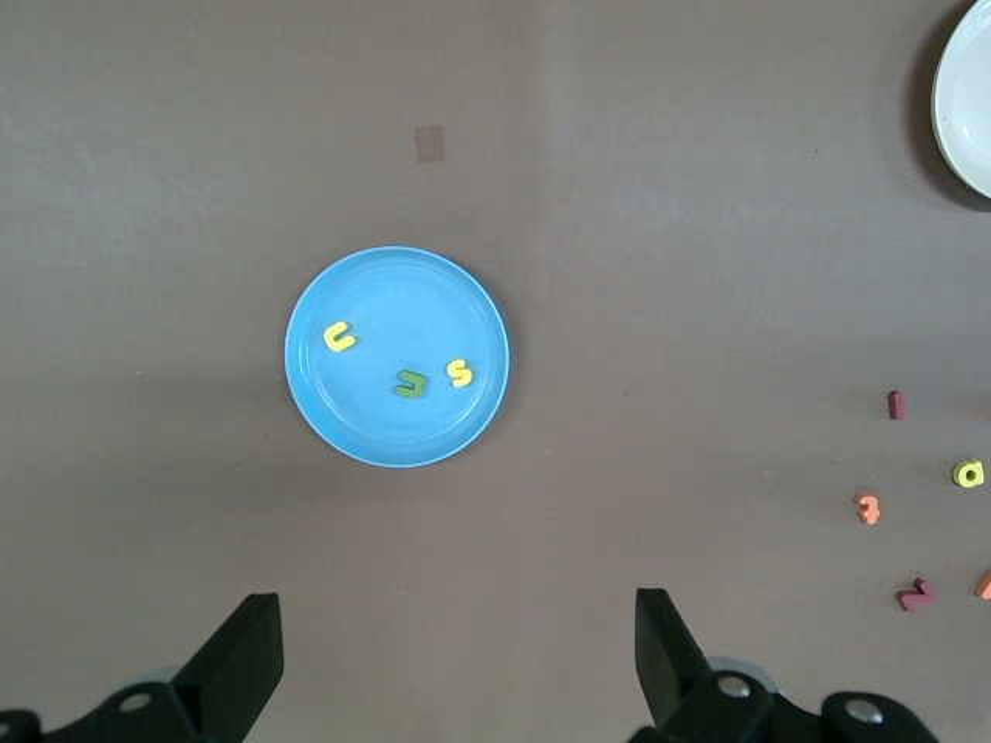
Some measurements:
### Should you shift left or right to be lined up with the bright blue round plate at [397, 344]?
left

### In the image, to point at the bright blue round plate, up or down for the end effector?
up

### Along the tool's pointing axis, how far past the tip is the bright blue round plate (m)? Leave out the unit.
0.390

